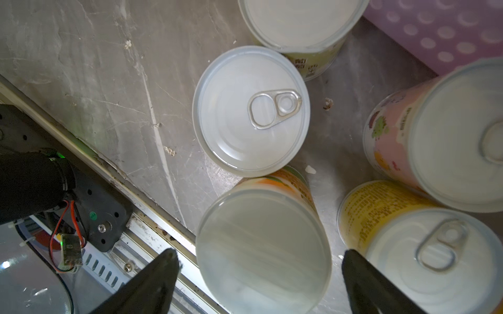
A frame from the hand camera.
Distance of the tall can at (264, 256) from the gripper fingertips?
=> 0.4 centimetres
